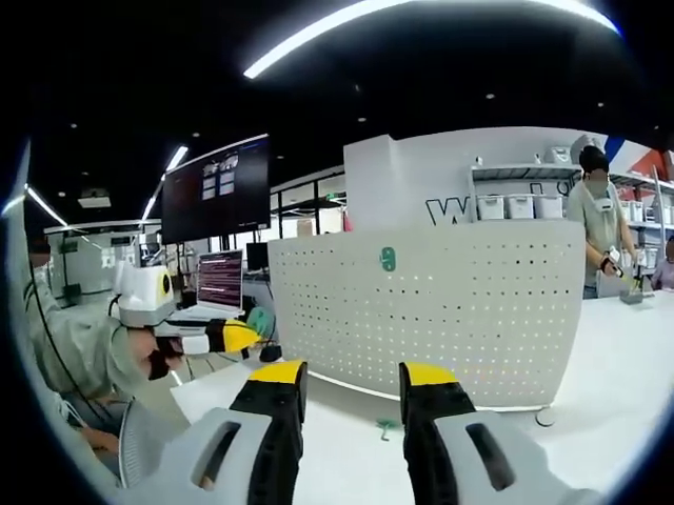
Operator: Is pixel column 306, row 315 less than 0.8 feet from the camera? Yes or no?
Robot: no
Operator: Please estimate how far pixel column 509, row 180 lies from pixel column 269, row 176. Answer in feet. Just the number.
Robot: 9.0
Operator: If I drew a straight line from pixel column 306, row 315 to pixel column 319, row 302, how long would it be in feet? Just the number.
Robot: 0.2
Operator: Can you tell how far pixel column 365, row 147 is from the camera in feet? Just the number.
Robot: 9.5
Operator: Give the depth of pixel column 509, row 180 relative to the camera. Answer in feet. Just the number.
Robot: 6.9
